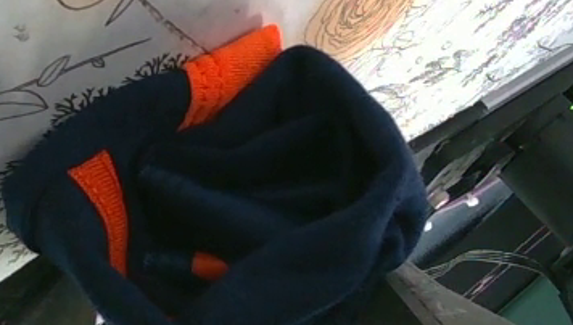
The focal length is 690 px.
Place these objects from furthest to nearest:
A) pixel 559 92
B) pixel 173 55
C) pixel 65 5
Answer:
pixel 559 92 → pixel 173 55 → pixel 65 5

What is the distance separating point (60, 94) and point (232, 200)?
3.4 cm

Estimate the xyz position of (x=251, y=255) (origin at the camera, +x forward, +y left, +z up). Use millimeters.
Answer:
(110, 6, -15)

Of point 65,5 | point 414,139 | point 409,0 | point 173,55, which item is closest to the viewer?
point 65,5

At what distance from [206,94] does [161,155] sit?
0.014 m

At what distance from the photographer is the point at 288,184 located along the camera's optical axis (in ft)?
0.408

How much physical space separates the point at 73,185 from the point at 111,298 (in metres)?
0.019

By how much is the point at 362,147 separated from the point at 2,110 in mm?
60

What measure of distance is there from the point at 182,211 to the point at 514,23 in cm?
17.0

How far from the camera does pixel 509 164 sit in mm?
382

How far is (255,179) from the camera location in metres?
0.125

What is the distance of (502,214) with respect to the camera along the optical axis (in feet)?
1.808

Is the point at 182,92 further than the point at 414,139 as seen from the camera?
No

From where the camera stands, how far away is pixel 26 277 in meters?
0.107

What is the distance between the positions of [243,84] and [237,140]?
11mm

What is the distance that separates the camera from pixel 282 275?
10.7cm

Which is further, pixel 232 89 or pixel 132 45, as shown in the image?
pixel 232 89

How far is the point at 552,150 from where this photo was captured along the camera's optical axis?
0.368 metres

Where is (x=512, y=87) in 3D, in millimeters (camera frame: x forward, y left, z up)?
(337, -106, 36)

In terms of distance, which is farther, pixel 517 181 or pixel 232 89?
pixel 517 181

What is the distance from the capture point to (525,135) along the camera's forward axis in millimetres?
369

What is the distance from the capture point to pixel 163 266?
118 mm

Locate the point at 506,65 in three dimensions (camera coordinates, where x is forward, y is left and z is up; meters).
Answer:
(0.291, -0.089, 0.040)
